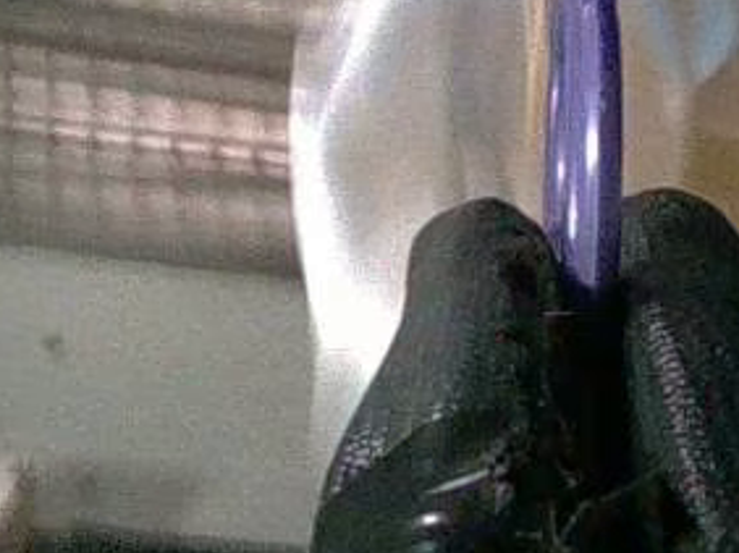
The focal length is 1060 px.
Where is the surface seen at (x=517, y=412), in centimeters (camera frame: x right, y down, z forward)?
(0.9, 0.8, 6.6)

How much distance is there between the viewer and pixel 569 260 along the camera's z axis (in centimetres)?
8.2

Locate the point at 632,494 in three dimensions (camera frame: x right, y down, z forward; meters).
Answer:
(0.017, 0.014, 0.067)

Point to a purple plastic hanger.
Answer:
(593, 48)

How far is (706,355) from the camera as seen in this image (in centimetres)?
6.8

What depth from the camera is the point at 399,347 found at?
75mm

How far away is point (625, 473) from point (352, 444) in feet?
0.06

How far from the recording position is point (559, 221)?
3.31 inches

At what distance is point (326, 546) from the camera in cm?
6.5

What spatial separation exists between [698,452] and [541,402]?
0.01 metres

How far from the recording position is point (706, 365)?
6.7 centimetres

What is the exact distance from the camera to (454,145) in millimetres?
134

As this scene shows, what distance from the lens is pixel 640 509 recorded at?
2.60 inches

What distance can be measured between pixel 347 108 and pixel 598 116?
56mm
